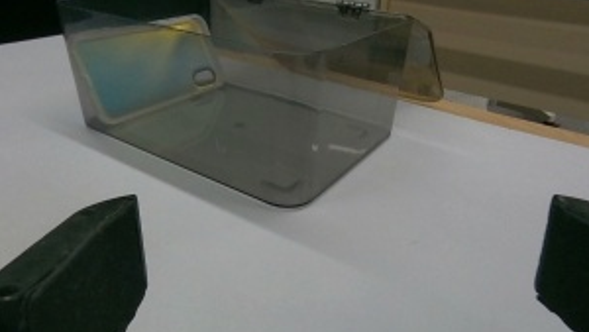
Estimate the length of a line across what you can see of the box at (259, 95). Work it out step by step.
Physical size ≈ 24.9 cm
Edge pixels: (74, 68), (390, 115)
Apparent size = √((390 - 74)² + (115 - 68)²) = 319 px
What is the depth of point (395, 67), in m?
0.322
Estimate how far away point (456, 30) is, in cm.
136.4
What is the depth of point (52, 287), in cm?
6.2
